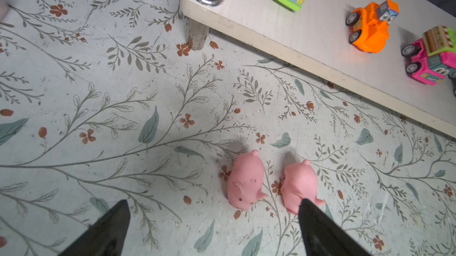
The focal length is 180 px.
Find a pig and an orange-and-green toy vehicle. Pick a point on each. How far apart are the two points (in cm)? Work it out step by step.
Pig: at (248, 172), depth ≈ 15.9 cm
Orange-and-green toy vehicle: at (368, 21), depth ≈ 17.6 cm
Difference across the image ≈ 18.1 cm
Depth difference = 17.6 − 15.9 = 1.7 cm
Straight-line distance = √(difference across the image² + depth difference²) = √(18.1² + 1.7²) = 18.2 cm
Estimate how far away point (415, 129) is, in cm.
27.5
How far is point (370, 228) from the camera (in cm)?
20.3
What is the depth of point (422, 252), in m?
0.212
